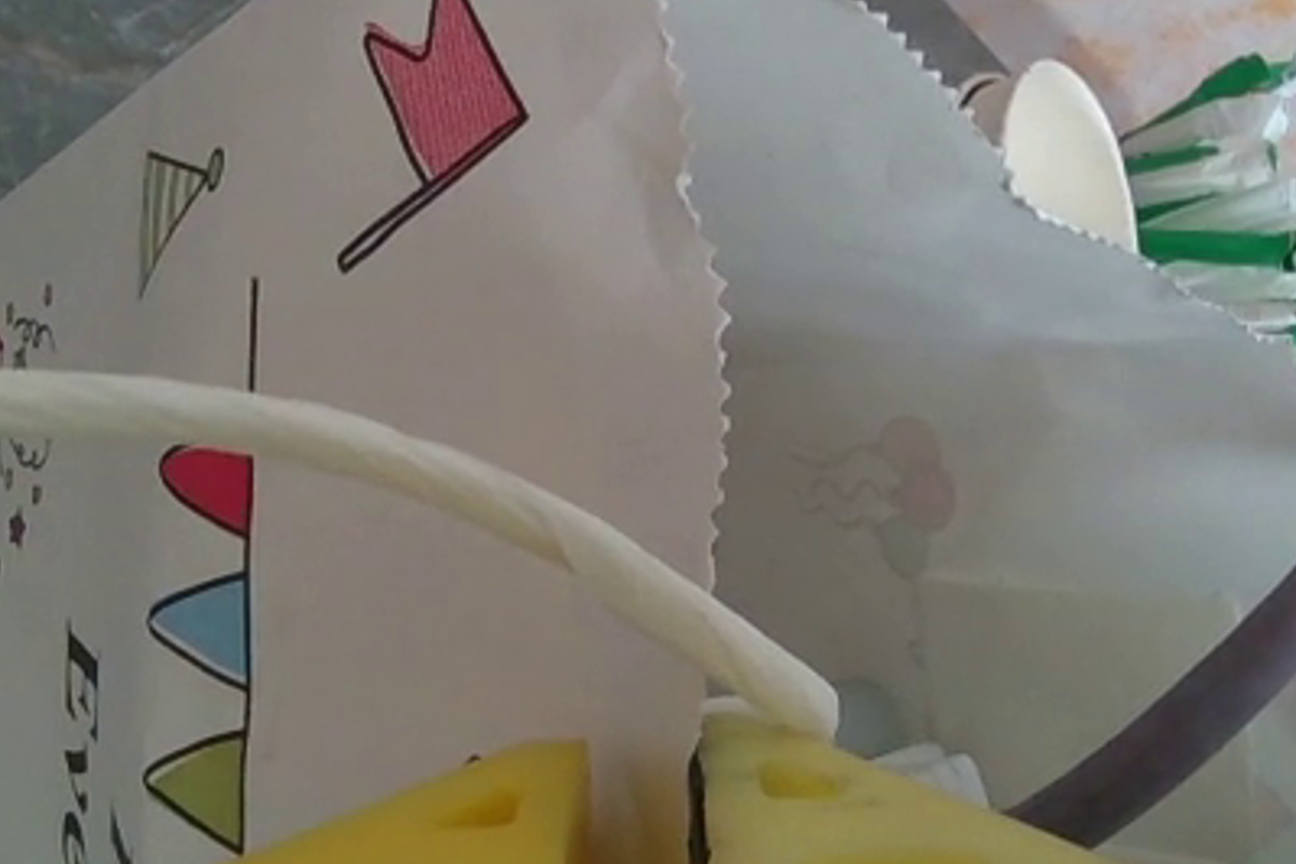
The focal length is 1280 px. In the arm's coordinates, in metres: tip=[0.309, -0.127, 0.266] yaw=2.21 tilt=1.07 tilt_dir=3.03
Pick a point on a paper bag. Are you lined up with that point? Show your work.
Paper bag: at (401, 375)
Where the gripper would land if lowered vertically: (653, 784)
Gap right in the picture ~ 0.002 m
Gap up in the picture ~ 0.036 m
Picture right, in the arm's axes = (cos(yaw), sin(yaw)) = (cos(2.21), sin(2.21)) = (-0.597, 0.803)
Picture up, in the arm's axes = (-sin(yaw), cos(yaw)) = (-0.803, -0.597)
Move = gap right * picture right + gap up * picture up = 0.002 * (-0.597, 0.803) + 0.036 * (-0.803, -0.597) = (-0.030, -0.020) m
Goal = tip + move = (0.309, -0.127) + (-0.030, -0.020) = (0.279, -0.147) m
Distance to move = sqrt((-0.030)**2 + (-0.020)**2) = 0.036 m
Lined up (within 0.02 m)? 0.036 >= 0.02, so no
